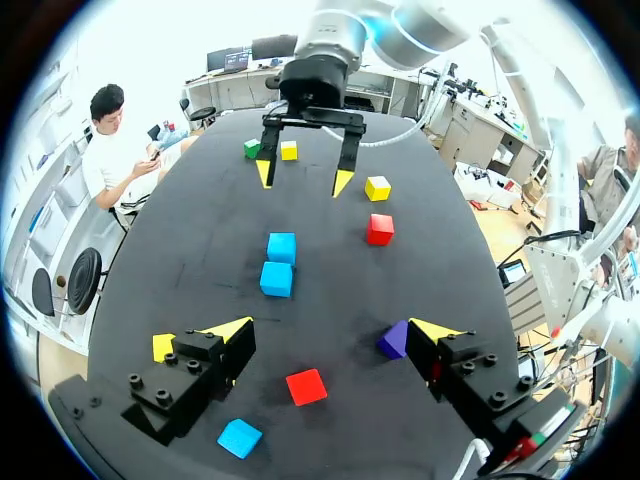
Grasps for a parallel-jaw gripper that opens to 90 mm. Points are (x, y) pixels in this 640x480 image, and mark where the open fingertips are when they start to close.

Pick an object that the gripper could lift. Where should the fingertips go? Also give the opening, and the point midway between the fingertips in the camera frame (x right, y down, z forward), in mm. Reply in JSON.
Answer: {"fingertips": [[257, 281], [301, 285]], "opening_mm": 53, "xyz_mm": [-60, 45, 238]}

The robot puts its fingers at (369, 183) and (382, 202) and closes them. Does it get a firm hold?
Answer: Yes

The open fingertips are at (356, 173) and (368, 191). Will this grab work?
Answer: No

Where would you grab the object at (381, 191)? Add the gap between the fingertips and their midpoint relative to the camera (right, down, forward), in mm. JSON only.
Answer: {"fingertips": [[363, 181], [386, 206]], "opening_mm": 68, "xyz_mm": [76, -88, 344]}

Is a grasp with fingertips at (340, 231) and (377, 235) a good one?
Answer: No

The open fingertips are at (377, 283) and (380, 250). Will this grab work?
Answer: No

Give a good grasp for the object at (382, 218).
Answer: [[359, 231], [395, 236]]

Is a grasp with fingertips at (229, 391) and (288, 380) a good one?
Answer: No

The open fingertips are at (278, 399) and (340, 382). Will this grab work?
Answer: Yes

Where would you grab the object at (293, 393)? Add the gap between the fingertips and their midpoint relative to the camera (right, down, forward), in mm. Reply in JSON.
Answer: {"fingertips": [[282, 393], [331, 378]], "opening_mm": 52, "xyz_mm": [-22, 140, 174]}

